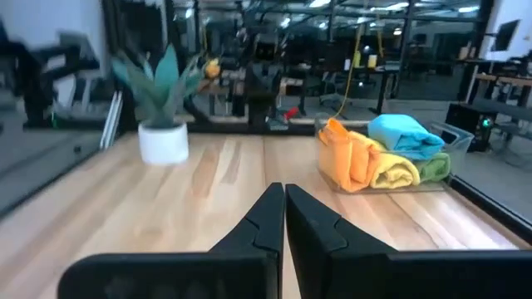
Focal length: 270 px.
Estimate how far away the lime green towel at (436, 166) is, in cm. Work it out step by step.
Actual span ~ 6.7 cm
Endpoints: (418, 173), (451, 162)
Span in pixels = sqrt((451 - 418)**2 + (173 - 162)**2) = 35 px
Depth = focal length * actual span / span in pixels = 270 * 6.7 / 35 = 51.7 cm
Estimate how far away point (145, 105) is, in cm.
54.8
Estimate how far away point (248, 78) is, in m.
0.575
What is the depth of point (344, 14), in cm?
360.5
